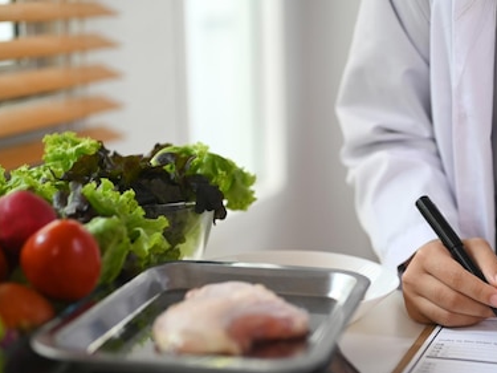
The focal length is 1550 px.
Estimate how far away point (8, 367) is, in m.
0.996
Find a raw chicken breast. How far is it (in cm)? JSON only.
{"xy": [227, 320], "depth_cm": 103.8}
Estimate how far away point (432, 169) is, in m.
1.536
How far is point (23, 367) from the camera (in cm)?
101.1
